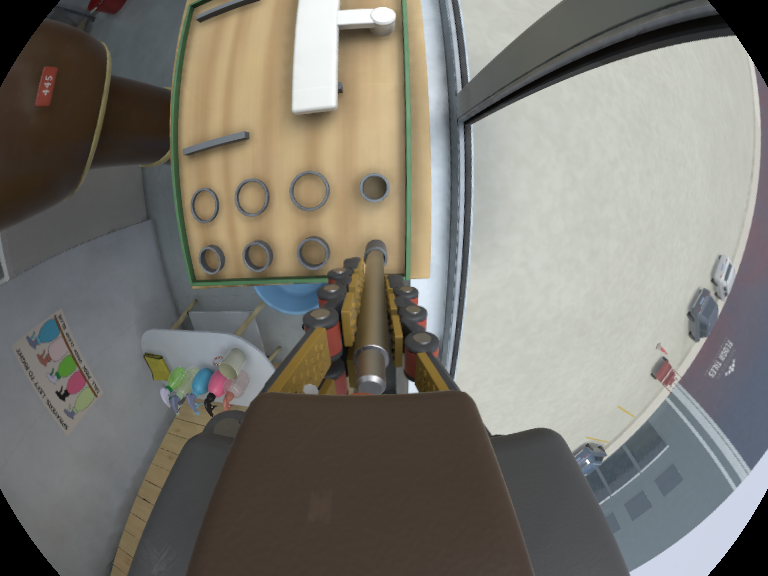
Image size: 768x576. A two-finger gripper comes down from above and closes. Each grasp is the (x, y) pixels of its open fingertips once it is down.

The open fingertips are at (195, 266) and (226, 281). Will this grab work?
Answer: No

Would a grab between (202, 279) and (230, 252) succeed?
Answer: No

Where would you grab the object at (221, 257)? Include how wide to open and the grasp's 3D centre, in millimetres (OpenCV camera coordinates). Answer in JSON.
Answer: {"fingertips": [[197, 268], [235, 264]], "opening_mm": 63, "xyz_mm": [-211, -27, 279]}

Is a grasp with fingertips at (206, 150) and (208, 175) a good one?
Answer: No

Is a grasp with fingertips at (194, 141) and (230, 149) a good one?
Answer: No

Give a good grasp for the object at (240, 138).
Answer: [[215, 131], [216, 156]]

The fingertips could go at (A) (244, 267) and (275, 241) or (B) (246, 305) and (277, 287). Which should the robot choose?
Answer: A

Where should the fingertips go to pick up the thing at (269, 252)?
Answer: [[240, 262], [280, 247]]

